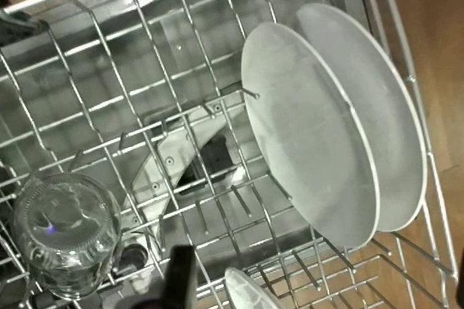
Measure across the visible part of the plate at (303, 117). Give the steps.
Real size ≈ 19.4 cm
Edges: (257, 26), (363, 245)
Apparent size = √((363 − 257)² + (245 − 26)²) = 243 px
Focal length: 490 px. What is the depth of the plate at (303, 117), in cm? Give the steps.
Distance from the camera = focal length × real size ÷ apparent size = 490 × 19.4 ÷ 243 = 39.1 cm
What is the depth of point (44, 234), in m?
0.342
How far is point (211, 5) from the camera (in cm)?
46.2
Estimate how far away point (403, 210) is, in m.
0.366
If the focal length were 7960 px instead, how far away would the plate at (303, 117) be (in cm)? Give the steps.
Distance from the camera = focal length × real size ÷ apparent size = 7960 × 19.4 ÷ 243 = 635.5 cm
